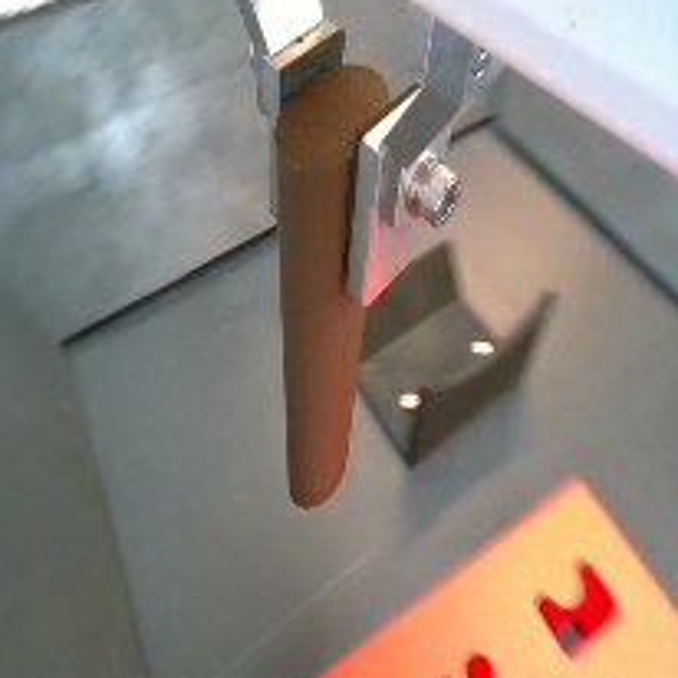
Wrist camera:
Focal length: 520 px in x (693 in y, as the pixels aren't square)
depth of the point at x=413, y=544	35.7 cm.
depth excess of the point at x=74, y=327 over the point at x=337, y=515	5.8 cm.
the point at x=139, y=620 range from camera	32.4 cm.
